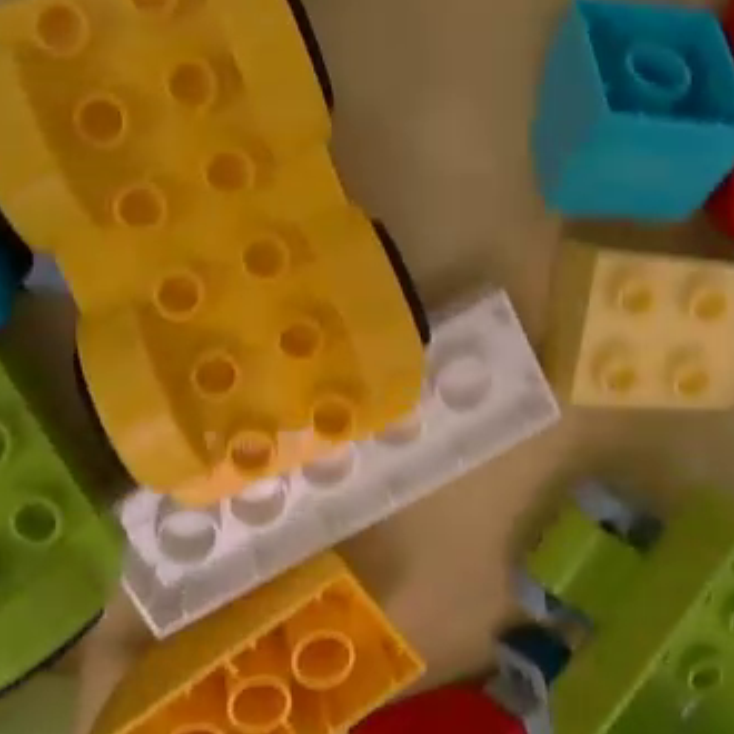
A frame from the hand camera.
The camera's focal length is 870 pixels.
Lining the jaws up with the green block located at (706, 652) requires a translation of 7.8 cm to the right and 9.5 cm down.
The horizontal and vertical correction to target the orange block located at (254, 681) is 2.4 cm to the left and 8.2 cm down.
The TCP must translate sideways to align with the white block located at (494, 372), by 2.6 cm to the right.
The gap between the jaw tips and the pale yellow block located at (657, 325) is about 10.8 cm.
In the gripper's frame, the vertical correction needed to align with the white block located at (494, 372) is 2.7 cm down.
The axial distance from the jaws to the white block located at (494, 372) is 8.4 cm.
